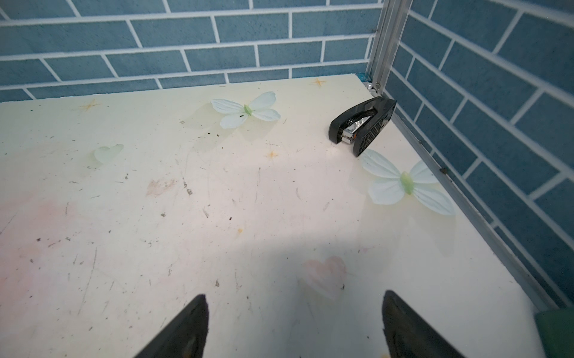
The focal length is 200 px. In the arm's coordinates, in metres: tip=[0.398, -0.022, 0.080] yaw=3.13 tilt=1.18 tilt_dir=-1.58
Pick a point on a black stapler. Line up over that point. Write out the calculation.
Black stapler: pixel (359, 123)
Spot straight below the gripper: (290, 327)
Error right in the image ~ 0.094 m
Error up in the image ~ 0.212 m
Image right, in the arm's axes = (cos(yaw), sin(yaw)) = (cos(3.13), sin(3.13)) = (-1.000, 0.012)
Image up, in the arm's axes = (-sin(yaw), cos(yaw)) = (-0.012, -1.000)
Move = error right * image right + error up * image up = 0.094 * (-1.000, 0.012) + 0.212 * (-0.012, -1.000) = (-0.097, -0.211) m
Target = tip + move = (0.398, -0.022) + (-0.097, -0.211) = (0.301, -0.233) m
Length of the move = sqrt((-0.097)**2 + (-0.211)**2) = 0.232 m
Lined up before moving (within 0.02 m)? 0.232 >= 0.02, so no
